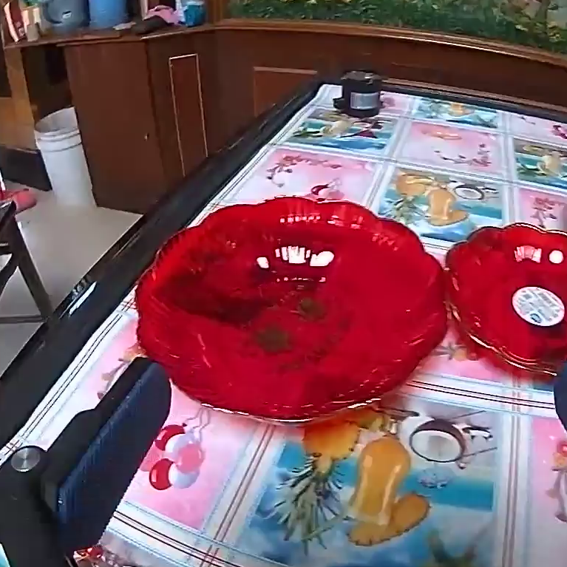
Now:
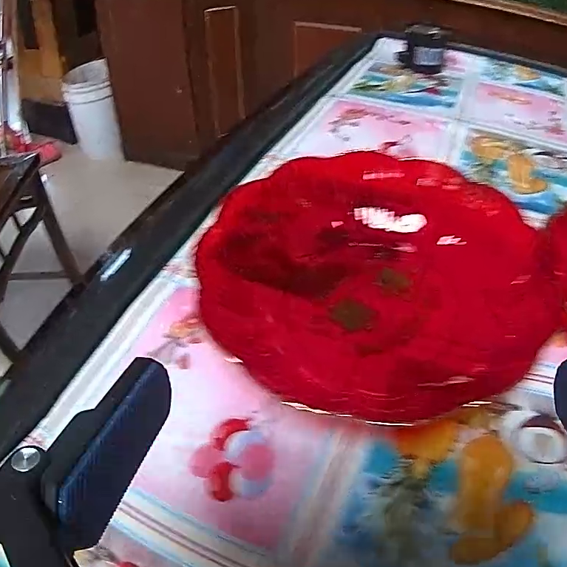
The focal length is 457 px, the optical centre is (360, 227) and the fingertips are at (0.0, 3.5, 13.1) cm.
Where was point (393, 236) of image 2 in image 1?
[313, 270]
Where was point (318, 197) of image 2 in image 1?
[247, 240]
